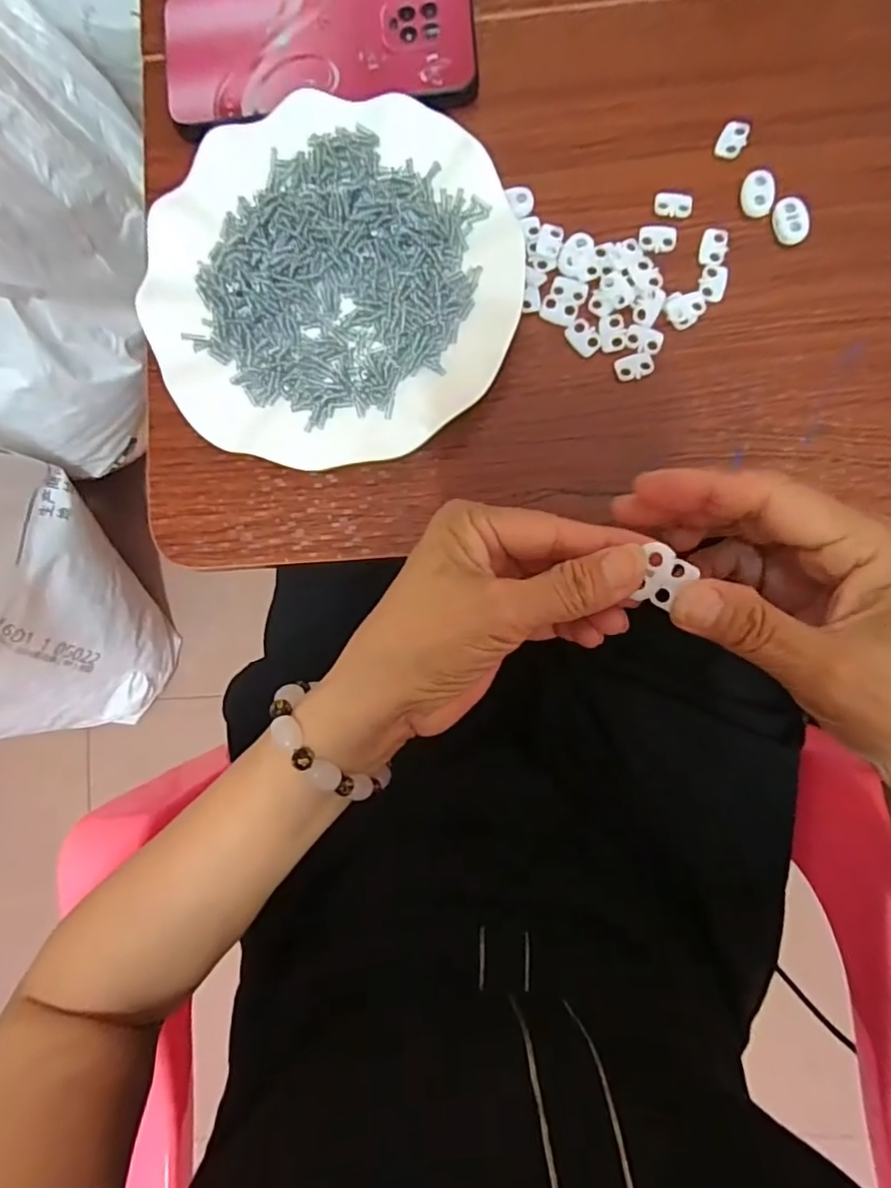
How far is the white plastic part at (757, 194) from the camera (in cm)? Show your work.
Edge pixels: (758, 169), (758, 219)
Real size ≈ 2.5 cm
Size in pixels = 219 − 169 = 50 px
Focal length ≈ 580 px
Depth = focal length × real size ÷ size in pixels = 580 × 2.5 ÷ 50 = 29.0 cm
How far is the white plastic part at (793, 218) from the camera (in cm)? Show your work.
Edge pixels: (790, 196), (790, 247)
Real size ≈ 2.5 cm
Size in pixels = 247 − 196 = 51 px
Depth = focal length × real size ÷ size in pixels = 580 × 2.5 ÷ 51 = 28.4 cm
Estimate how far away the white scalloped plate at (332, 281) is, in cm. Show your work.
Edge pixels: (136, 296), (523, 294)
Real size ≈ 19.8 cm
Size in pixels = √((523 − 136)² + (296 − 294)²) = 387 px
Depth = focal length × real size ÷ size in pixels = 580 × 19.8 ÷ 387 = 29.7 cm
